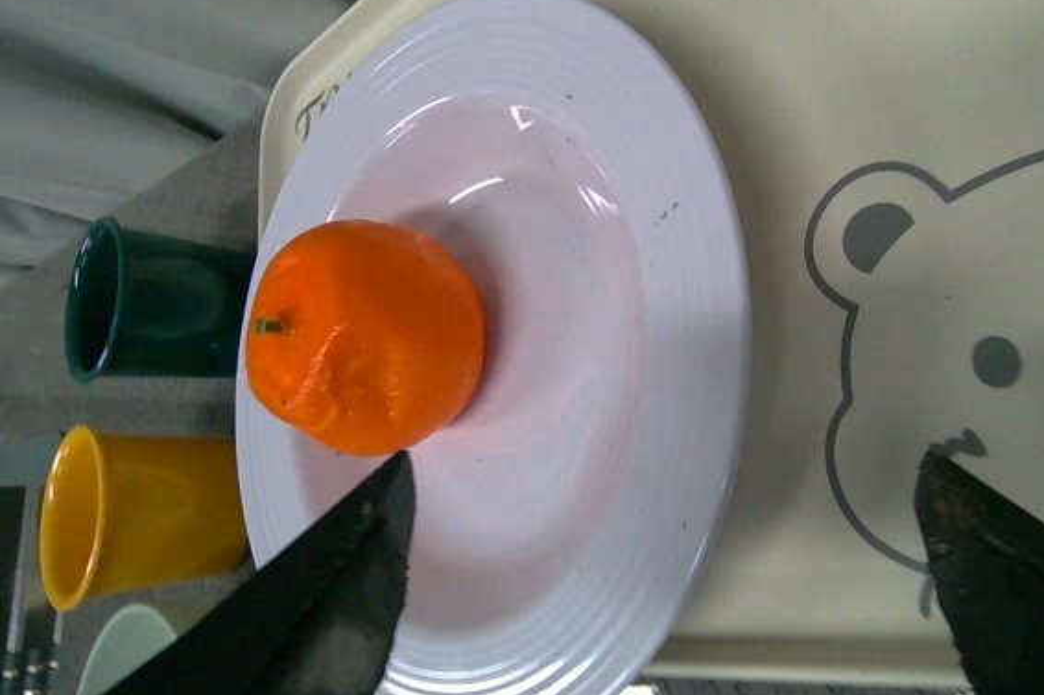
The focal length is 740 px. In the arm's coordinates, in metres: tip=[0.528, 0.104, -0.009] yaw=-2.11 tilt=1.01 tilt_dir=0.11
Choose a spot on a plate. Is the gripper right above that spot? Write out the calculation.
Plate: at (519, 129)
Where the gripper would land: (886, 473)
Gap right in the image ≈ -0.101 m
Gap up in the image ≈ 0.105 m
Image right, in the arm's axes = (cos(yaw), sin(yaw)) = (cos(-2.11), sin(-2.11)) = (-0.513, -0.858)
Image up, in the arm's axes = (-sin(yaw), cos(yaw)) = (0.858, -0.513)
Move = gap right * image right + gap up * image up = -0.101 * (-0.513, -0.858) + 0.105 * (0.858, -0.513) = (0.142, 0.033) m
Goal = tip + move = (0.528, 0.104) + (0.142, 0.033) = (0.670, 0.137) m
Distance to move = sqrt(0.142^2 + 0.033^2) = 0.146 m
Lined up (within 0.02 m)? 0.146 >= 0.02, so no
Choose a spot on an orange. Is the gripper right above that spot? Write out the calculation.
Orange: at (366, 316)
Where the gripper would land: (886, 473)
Gap right in the image ≈ -0.120 m
Gap up in the image ≈ 0.040 m
Image right, in the arm's axes = (cos(yaw), sin(yaw)) = (cos(-2.11), sin(-2.11)) = (-0.513, -0.858)
Image up, in the arm's axes = (-sin(yaw), cos(yaw)) = (0.858, -0.513)
Move = gap right * image right + gap up * image up = -0.120 * (-0.513, -0.858) + 0.040 * (0.858, -0.513) = (0.096, 0.082) m
Goal = tip + move = (0.528, 0.104) + (0.096, 0.082) = (0.624, 0.186) m
Distance to move = sqrt(0.096^2 + 0.082^2) = 0.126 m
Lined up (within 0.02 m)? 0.126 >= 0.02, so no
